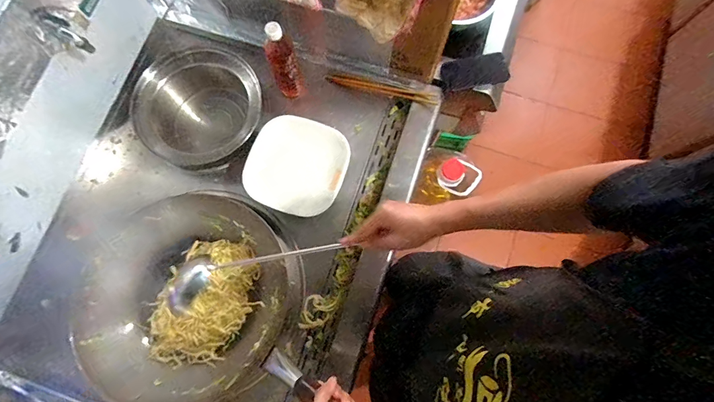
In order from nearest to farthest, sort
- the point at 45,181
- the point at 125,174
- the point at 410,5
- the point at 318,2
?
1. the point at 410,5
2. the point at 318,2
3. the point at 45,181
4. the point at 125,174

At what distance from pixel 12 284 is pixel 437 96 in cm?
109.0

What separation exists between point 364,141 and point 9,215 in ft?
2.636

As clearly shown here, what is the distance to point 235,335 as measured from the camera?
79.3 centimetres

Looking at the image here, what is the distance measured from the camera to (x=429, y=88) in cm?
100.1

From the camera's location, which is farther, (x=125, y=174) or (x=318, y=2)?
(x=125, y=174)

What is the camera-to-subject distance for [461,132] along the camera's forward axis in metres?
1.235

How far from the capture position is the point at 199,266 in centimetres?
65.7

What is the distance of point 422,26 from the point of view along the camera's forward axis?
835 millimetres

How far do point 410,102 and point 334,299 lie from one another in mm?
544

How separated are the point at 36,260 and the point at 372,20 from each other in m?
0.962

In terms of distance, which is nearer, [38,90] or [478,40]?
[38,90]

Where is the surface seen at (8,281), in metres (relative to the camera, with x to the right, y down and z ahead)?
(-0.769, 0.179, 0.842)

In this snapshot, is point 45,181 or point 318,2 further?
point 45,181

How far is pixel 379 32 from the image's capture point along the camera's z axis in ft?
2.598

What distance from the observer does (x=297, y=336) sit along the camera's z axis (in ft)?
2.909

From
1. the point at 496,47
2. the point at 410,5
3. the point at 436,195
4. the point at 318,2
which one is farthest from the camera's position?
the point at 436,195

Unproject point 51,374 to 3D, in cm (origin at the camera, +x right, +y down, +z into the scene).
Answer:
(-74.7, 42.4, 93.2)

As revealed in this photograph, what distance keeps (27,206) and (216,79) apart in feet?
1.689

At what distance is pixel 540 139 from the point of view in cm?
181.8

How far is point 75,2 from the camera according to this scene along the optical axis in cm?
79.2

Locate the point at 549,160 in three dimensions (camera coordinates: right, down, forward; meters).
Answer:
(0.911, -0.193, 1.810)

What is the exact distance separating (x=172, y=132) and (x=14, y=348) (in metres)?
0.634
